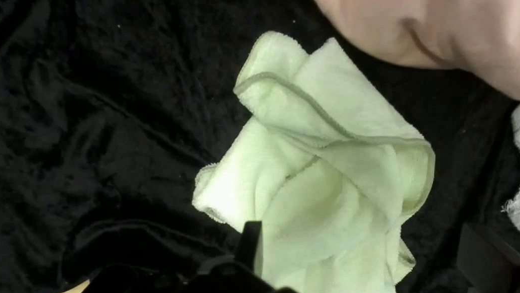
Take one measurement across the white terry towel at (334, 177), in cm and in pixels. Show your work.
True size ≈ 14.7 cm
Edge pixels: (237, 138), (415, 211)
Size in pixels = sqrt((415 - 237)^2 + (211 - 138)^2) = 192 px
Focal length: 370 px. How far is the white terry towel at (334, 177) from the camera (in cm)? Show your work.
Distance from the camera = focal length * true size / size in pixels = 370 * 14.7 / 192 = 28.3 cm
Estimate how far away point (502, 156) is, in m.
0.305
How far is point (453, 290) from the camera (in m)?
0.339
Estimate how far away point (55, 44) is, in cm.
26.8
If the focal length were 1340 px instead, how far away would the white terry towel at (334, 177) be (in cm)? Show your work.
Distance from the camera = focal length * true size / size in pixels = 1340 * 14.7 / 192 = 102.6 cm
